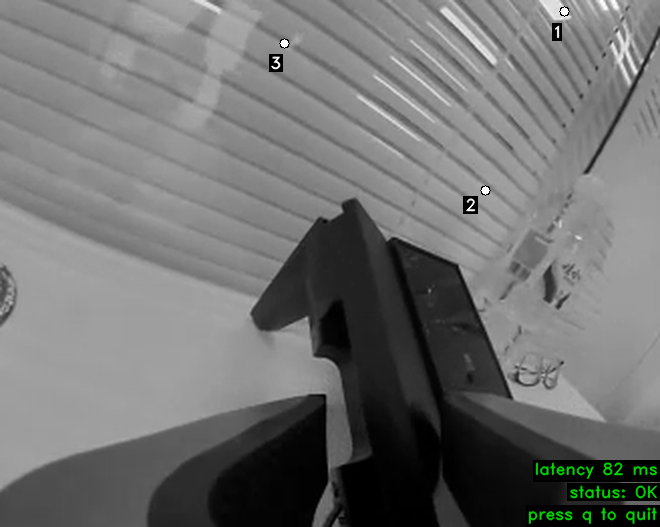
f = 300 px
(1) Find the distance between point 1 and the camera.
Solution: The depth is 7.9 inches.
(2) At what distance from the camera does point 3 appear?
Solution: It's about 7.3 inches away.
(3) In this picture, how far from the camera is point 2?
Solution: Depth: 11.4 inches.
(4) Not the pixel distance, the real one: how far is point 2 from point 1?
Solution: About 8.7 inches.
